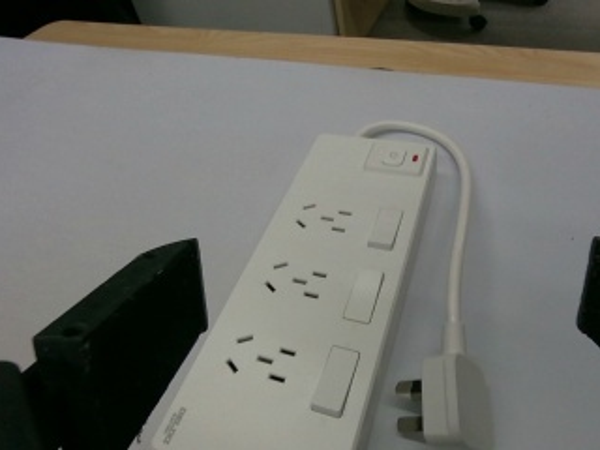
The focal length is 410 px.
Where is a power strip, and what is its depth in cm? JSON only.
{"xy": [278, 392], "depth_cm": 17.9}
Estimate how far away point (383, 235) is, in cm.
22.6
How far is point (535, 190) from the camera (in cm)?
26.9
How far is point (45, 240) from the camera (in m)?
0.291
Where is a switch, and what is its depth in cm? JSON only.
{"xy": [330, 396], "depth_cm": 17.4}
